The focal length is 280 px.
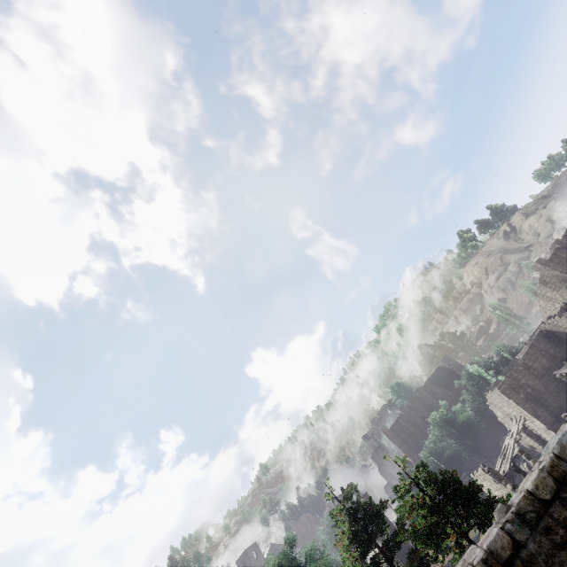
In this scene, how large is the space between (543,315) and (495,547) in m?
50.0

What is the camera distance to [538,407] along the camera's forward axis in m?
28.3

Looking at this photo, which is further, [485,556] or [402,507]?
[402,507]

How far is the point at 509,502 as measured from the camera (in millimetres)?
7051

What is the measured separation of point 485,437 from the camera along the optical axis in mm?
46094

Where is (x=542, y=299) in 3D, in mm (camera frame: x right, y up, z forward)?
(37677, -2254, 41219)

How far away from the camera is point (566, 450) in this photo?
22.6 ft

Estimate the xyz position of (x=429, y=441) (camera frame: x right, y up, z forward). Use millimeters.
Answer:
(21848, -23707, 42500)

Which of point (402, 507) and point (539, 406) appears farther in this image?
point (539, 406)

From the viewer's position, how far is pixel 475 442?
39188 mm

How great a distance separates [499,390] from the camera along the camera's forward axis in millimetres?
30188

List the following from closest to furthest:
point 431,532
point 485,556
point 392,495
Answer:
point 485,556
point 431,532
point 392,495

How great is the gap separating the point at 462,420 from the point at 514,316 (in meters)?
53.0

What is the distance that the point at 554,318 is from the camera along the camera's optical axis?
31156mm

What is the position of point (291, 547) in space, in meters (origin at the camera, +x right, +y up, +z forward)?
(0.94, -29.34, 31.56)

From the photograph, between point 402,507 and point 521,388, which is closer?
point 402,507

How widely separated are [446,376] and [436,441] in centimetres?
2433

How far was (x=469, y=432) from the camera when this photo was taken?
39.8m

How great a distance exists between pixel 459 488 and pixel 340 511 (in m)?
10.6

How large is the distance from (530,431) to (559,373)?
22.6ft

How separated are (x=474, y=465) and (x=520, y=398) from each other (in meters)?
23.8

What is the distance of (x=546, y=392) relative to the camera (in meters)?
29.3

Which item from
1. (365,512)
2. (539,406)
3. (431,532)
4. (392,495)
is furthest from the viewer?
(392,495)
